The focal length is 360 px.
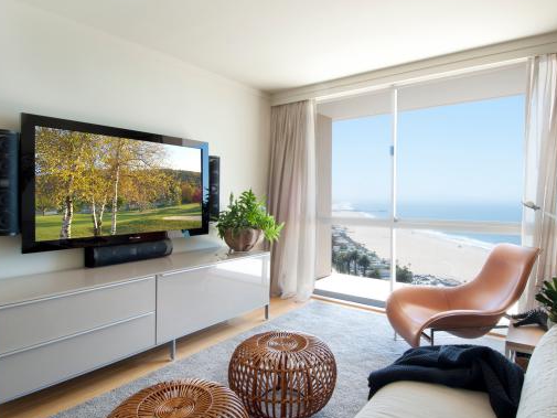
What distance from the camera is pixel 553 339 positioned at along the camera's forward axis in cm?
131

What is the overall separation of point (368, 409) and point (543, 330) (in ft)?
4.35

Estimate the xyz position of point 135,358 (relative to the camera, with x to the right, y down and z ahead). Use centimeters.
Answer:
(-106, 111, 269)

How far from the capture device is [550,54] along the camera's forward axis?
275 cm

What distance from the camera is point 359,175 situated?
4.06 m

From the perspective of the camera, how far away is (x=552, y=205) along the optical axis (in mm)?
2721

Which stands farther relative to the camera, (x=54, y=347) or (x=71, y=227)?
(x=71, y=227)

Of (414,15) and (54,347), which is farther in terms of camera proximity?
(414,15)

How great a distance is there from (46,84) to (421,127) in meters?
3.28

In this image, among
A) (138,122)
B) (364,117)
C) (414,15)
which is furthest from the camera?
(364,117)

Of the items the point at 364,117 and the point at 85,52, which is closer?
the point at 85,52

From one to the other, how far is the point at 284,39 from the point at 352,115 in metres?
1.49

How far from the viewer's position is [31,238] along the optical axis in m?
2.34

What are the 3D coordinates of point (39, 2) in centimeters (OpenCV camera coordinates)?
(-159, -137, 244)

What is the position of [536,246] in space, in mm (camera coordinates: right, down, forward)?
(2077, 302, 2783)

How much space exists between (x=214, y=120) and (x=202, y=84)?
0.38 meters

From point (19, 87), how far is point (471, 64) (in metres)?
3.51

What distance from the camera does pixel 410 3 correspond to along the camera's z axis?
2340 millimetres

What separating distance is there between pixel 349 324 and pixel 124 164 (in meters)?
2.40

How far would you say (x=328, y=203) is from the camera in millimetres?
4319

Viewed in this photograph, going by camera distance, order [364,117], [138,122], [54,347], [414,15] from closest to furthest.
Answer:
[54,347] < [414,15] < [138,122] < [364,117]

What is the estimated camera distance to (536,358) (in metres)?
1.25

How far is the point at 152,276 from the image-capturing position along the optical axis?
8.20 ft
